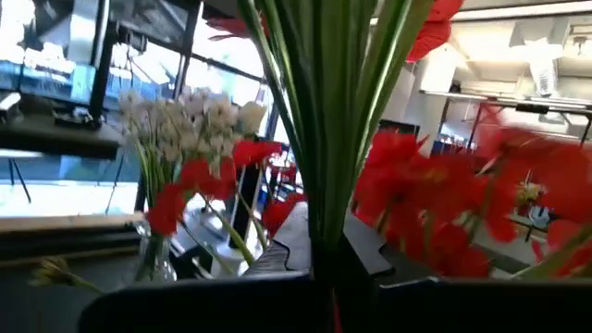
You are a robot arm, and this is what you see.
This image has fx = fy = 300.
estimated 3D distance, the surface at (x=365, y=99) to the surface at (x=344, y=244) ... 3.8 cm
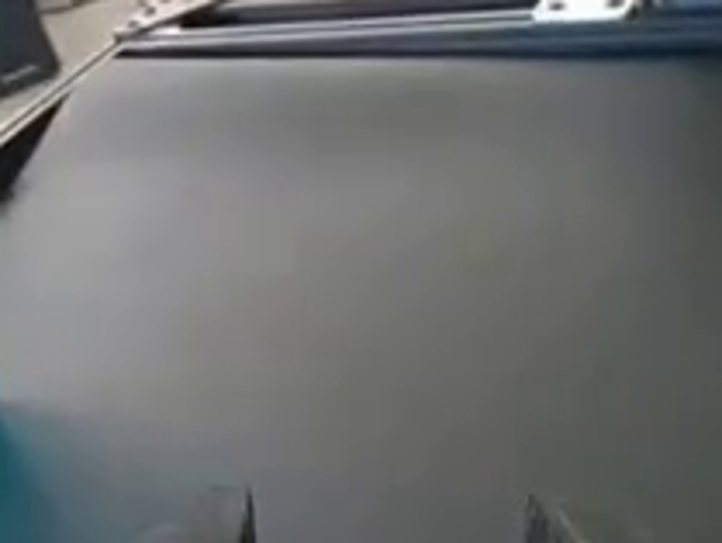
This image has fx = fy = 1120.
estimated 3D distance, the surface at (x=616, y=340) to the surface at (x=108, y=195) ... 30.2 cm
